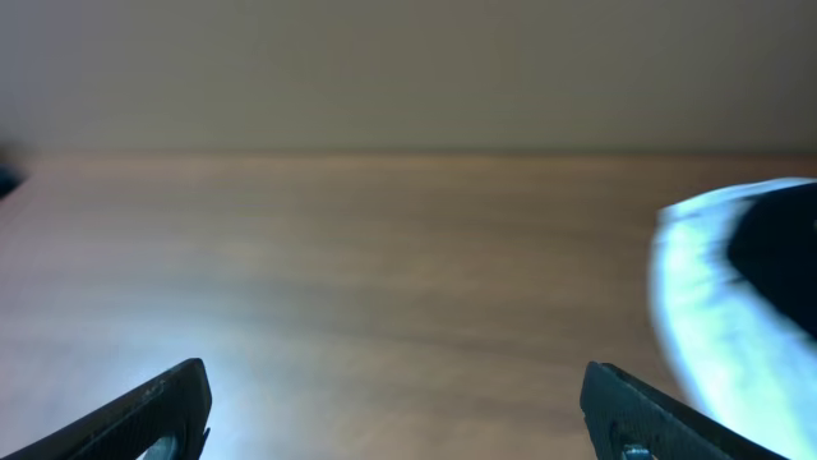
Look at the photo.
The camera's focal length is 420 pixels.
On which side, left or right, of the fingers is the white fabric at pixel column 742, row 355?
[A] left
[B] right
[B]
From the tips of the fingers, how far forward along the approach axis is the white fabric?
[A] 297 millimeters
[B] 90 millimeters
[C] 163 millimeters
[C]
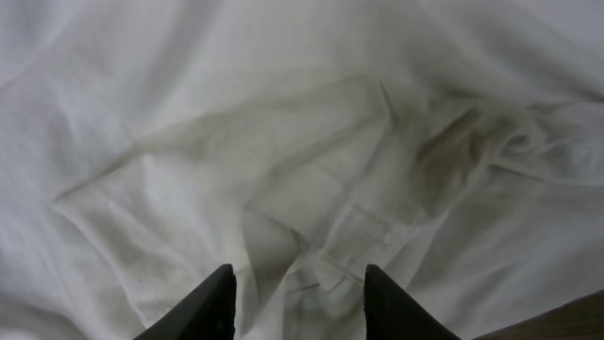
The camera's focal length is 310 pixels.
From the tips of the fingers, how far forward along the approach axis is the white fabric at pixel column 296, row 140?
[A] 78 millimeters
[B] 47 millimeters
[B]
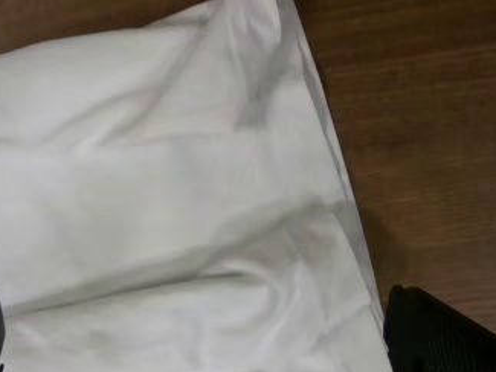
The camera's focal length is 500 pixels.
From the tips of the fingers, how far forward along the approach axis is the white fabric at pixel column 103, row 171?
[A] 151 millimeters
[B] 279 millimeters
[C] 515 millimeters
[A]
